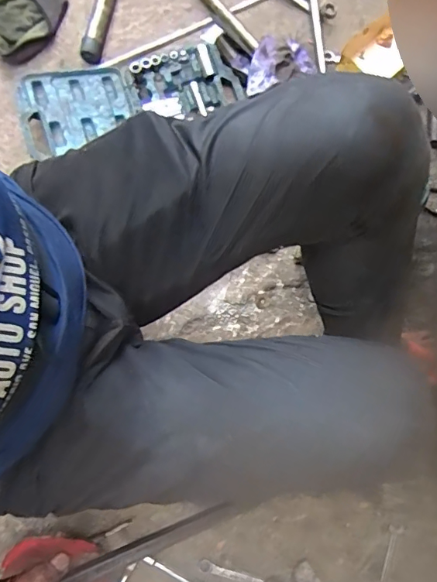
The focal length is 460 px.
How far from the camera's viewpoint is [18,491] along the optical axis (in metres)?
0.41

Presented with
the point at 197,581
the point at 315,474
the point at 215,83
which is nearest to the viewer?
the point at 315,474

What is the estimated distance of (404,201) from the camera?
0.43m

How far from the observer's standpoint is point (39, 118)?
0.84 metres

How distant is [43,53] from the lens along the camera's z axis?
91.8 cm

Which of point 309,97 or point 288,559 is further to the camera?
point 288,559

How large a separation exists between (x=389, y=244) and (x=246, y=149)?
0.558ft

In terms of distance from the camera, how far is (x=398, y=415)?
367 mm

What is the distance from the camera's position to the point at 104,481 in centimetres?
39.5

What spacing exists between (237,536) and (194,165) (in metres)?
0.60

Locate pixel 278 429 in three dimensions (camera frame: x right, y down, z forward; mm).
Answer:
(50, 116, 370)

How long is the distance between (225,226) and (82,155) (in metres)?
0.15

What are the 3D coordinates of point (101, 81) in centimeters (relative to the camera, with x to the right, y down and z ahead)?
(-20.1, -36.5, 88.1)

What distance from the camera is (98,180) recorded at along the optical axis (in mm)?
442

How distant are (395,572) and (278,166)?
2.235ft

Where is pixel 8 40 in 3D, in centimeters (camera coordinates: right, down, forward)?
(-36.7, -43.8, 90.8)

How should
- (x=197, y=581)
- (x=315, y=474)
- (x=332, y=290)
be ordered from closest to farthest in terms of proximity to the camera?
(x=315, y=474) < (x=332, y=290) < (x=197, y=581)

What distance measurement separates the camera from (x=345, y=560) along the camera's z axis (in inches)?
27.49

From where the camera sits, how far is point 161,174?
416mm

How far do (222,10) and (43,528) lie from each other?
3.129 ft

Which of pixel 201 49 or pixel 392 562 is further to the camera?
pixel 201 49

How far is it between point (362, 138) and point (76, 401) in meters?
0.33

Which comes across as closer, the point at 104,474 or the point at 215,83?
the point at 104,474
